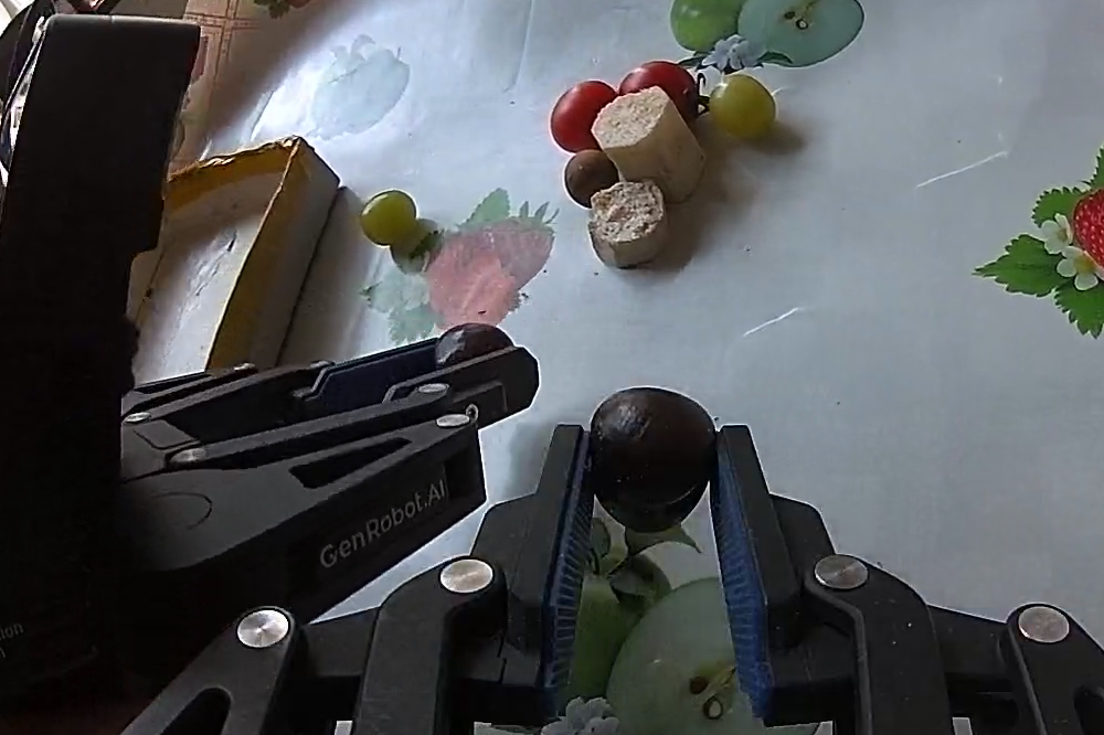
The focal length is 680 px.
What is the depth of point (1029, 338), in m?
0.174
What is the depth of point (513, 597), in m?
0.074
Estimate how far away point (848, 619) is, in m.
0.069
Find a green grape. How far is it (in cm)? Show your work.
Position in the image: (741, 106)
Edges: (719, 84), (767, 131)
Size in the image = √((767 − 719)² + (131 − 84)²) = 67 px
True size ≈ 2.6 cm
Distance from the camera = focal length × true size / size in the image = 680 × 2.6 / 67 = 26.4 cm
